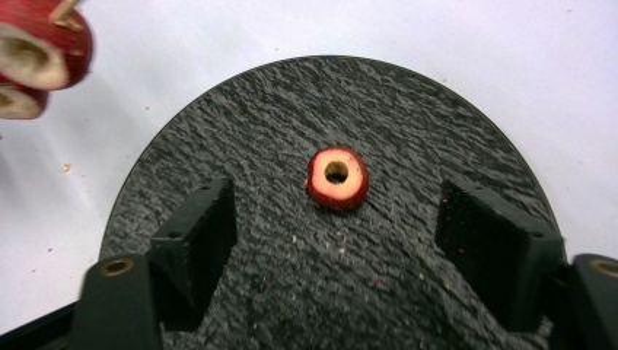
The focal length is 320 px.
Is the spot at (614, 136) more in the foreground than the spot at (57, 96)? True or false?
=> True.
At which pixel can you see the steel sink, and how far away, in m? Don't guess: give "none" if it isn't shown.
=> none
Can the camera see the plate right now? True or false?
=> True.
